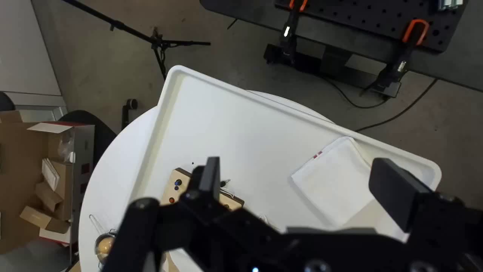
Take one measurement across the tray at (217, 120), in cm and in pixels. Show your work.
Physical span ≈ 27.9 cm
Edge pixels: (272, 224), (307, 114)
Span in the image = √((307 - 272)² + (224 - 114)²) = 115 px
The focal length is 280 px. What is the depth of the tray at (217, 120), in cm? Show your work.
Depth = focal length × physical span / span in the image = 280 × 27.9 / 115 = 67.9 cm
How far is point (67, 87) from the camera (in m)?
1.860
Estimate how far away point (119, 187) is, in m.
0.798
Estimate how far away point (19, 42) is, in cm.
164.5
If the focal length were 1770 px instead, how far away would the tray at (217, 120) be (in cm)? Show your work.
Depth = focal length × physical span / span in the image = 1770 × 27.9 / 115 = 429.4 cm
